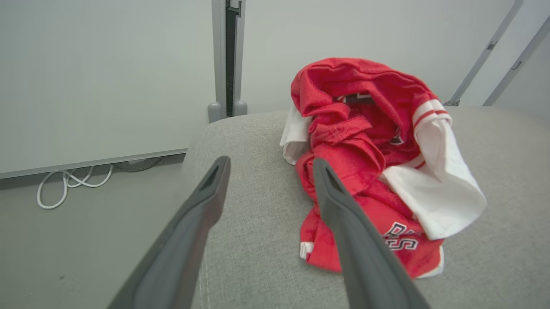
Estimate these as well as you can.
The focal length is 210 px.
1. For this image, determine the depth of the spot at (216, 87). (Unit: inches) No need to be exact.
Close to 23 in.
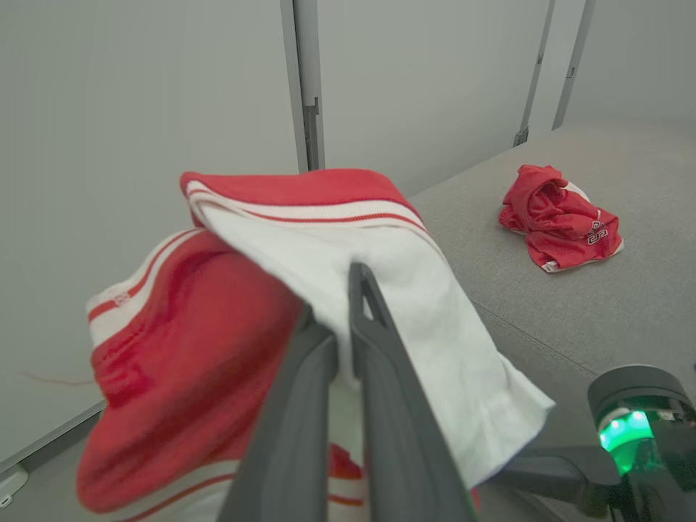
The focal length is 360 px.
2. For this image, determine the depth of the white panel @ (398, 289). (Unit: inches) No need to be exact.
Close to 4 in.
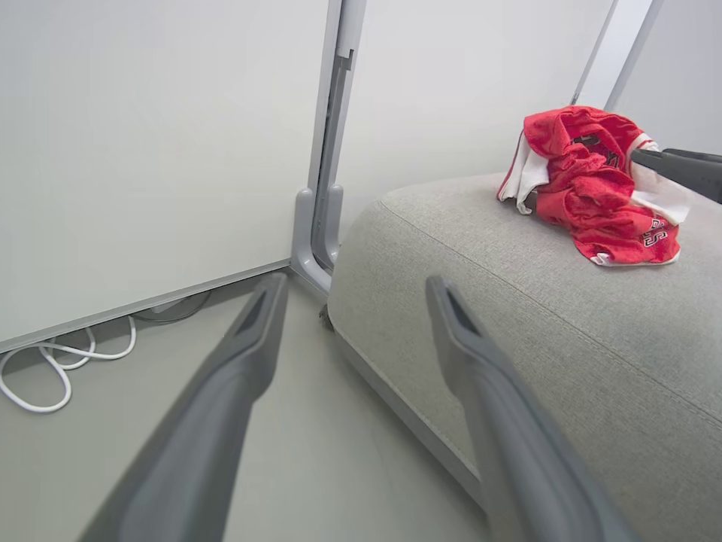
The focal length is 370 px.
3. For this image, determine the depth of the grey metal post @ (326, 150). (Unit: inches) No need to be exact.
Close to 29 in.
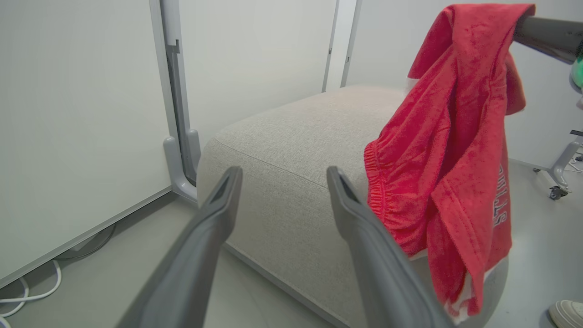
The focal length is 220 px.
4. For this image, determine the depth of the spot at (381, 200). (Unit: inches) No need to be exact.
Close to 9 in.
